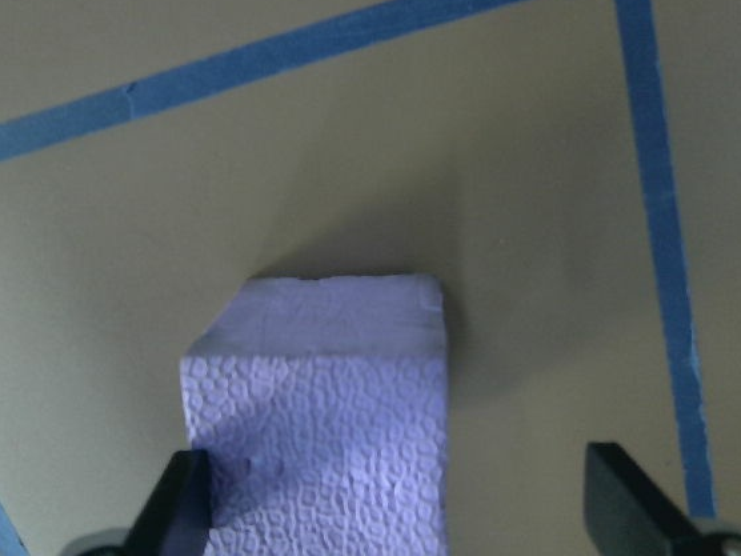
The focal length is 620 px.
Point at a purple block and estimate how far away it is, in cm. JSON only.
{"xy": [319, 422], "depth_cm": 13.8}
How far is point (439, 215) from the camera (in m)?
0.186
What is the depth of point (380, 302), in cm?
16.9
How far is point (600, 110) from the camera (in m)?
0.178
